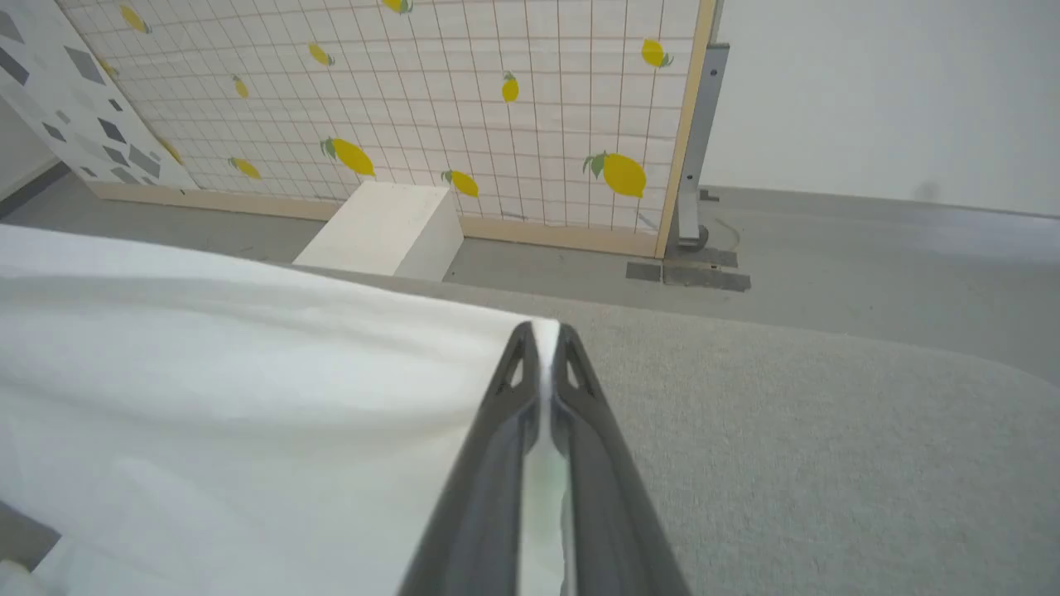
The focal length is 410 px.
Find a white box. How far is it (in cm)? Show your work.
Pixel: (381, 228)
Edge pixels: (329, 221), (463, 236)
Size in the image = √((463 − 329)² + (236 − 221)²) = 135 px
Actual size ≈ 28.9 cm
Depth = focal length × actual size / size in the image = 410 × 28.9 / 135 = 87.8 cm
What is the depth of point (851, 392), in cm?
28.7
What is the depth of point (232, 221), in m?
1.14
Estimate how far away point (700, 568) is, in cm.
21.6
